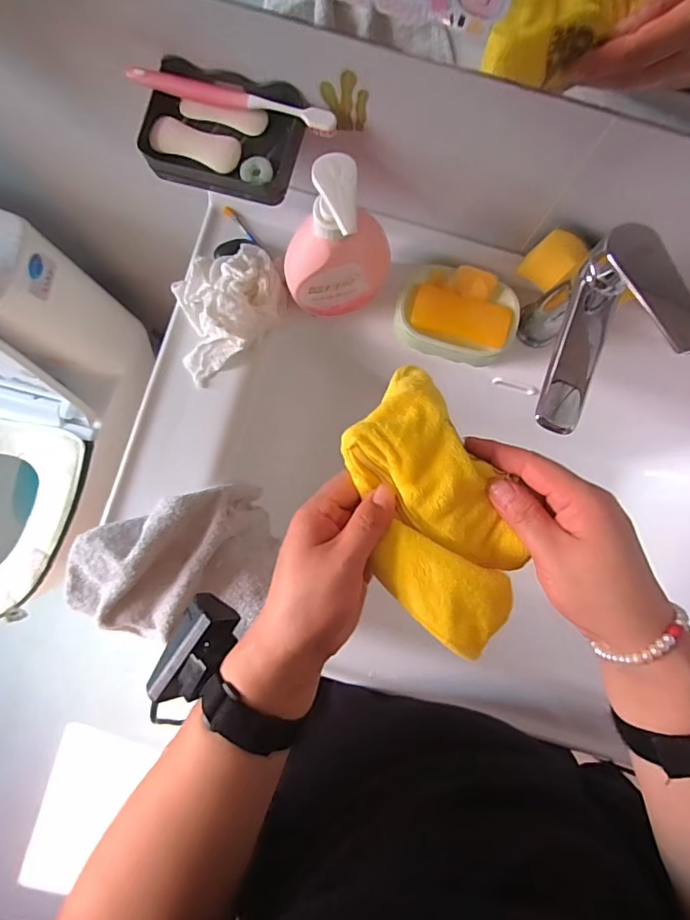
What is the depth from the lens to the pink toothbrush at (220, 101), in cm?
42.2
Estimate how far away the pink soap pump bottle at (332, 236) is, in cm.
44.3
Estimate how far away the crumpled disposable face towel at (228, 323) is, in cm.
52.2
